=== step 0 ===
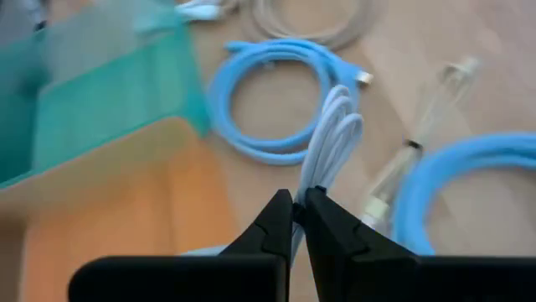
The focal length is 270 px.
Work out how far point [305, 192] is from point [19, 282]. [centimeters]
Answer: Approx. 34.4 centimeters.
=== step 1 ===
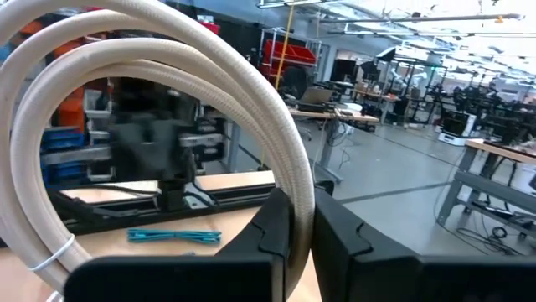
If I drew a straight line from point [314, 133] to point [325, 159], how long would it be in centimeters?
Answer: Approx. 130.8 centimeters.
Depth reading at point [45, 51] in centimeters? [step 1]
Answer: Approx. 8.7 centimeters.
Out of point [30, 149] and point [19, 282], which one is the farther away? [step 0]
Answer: Point [30, 149].
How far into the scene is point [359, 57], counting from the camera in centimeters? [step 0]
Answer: Approx. 27.8 centimeters.
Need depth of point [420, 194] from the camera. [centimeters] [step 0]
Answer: Approx. 21.0 centimeters.
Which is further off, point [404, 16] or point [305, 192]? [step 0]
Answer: Point [404, 16].
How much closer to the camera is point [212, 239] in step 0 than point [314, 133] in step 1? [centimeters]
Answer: 421.3 centimeters.
